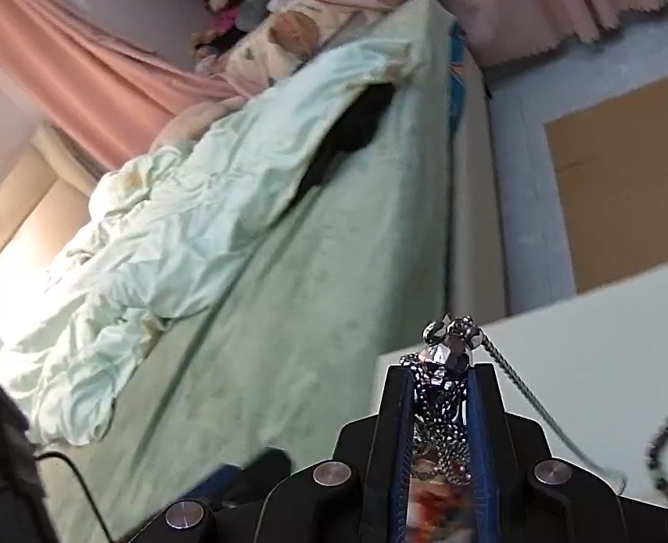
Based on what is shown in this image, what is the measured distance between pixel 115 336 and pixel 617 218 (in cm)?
107.7

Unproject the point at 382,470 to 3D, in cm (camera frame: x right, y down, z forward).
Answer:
(0.8, 3.6, 8.2)

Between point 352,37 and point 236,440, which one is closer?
point 236,440

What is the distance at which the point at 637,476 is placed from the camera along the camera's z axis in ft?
0.733

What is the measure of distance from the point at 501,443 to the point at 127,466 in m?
0.715

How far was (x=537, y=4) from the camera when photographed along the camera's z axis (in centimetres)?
130.3

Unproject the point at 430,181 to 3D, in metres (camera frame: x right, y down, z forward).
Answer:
(0.148, -0.140, 0.729)

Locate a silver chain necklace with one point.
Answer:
[447,354]

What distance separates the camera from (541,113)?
130.5 cm

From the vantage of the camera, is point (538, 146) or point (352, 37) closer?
point (538, 146)

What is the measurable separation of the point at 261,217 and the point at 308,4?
117.4cm

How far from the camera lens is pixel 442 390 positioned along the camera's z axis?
0.119 m

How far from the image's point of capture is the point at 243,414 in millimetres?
530

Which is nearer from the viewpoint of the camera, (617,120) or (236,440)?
(236,440)

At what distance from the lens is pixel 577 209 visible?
97.6 cm

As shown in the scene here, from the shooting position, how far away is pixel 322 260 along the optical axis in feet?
2.107

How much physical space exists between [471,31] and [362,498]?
164.9 cm

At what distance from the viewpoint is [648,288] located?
0.958 ft
